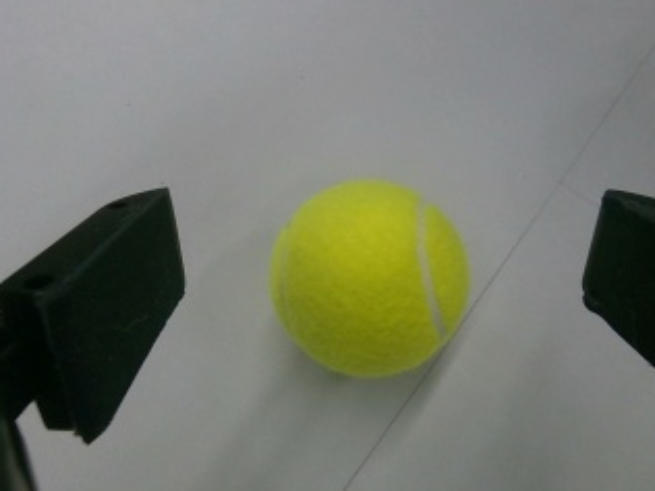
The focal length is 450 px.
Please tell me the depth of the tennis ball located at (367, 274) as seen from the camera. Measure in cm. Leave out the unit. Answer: 12.5
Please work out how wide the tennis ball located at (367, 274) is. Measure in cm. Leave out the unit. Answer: 6.1
